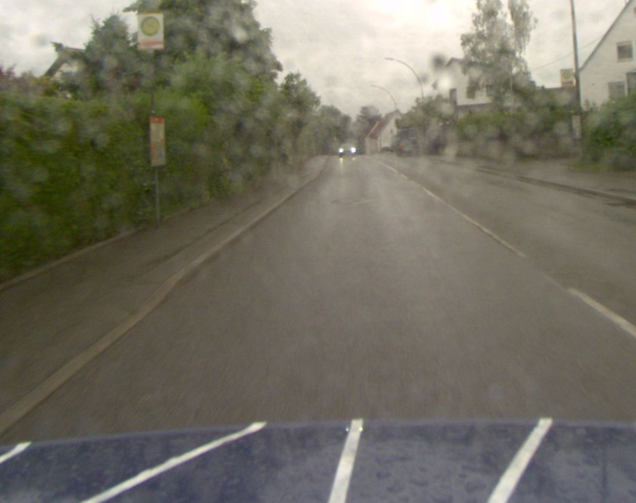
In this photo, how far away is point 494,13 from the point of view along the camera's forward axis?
44258mm

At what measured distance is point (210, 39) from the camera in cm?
2785

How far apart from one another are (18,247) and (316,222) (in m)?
6.06

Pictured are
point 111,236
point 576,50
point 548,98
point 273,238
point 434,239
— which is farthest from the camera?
point 548,98

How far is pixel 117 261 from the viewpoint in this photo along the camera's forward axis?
8021 millimetres

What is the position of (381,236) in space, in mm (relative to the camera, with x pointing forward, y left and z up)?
(9552, -1123, 291)

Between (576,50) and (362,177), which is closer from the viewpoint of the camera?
(576,50)

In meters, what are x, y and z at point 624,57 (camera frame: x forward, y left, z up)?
(33.77, -20.40, 12.59)

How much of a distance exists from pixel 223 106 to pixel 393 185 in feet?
22.8

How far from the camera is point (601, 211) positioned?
1111 cm

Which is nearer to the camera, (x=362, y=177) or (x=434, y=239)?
(x=434, y=239)

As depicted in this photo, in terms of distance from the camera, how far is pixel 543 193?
14.7 metres

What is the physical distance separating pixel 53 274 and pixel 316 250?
3.51 m

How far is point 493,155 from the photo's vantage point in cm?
3015

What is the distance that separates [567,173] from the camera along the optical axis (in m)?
19.2

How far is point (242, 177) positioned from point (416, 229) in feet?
26.2

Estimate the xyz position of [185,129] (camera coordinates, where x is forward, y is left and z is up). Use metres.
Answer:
(11.04, 2.59, 2.43)

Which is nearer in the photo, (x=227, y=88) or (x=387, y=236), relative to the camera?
(x=387, y=236)

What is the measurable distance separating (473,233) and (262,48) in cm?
2263

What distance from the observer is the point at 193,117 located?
1111 cm

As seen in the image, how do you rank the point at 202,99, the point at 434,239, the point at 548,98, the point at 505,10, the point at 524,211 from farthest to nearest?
the point at 548,98
the point at 505,10
the point at 202,99
the point at 524,211
the point at 434,239

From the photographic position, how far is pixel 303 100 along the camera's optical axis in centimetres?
2807

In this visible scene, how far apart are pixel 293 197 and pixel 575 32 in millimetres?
12440
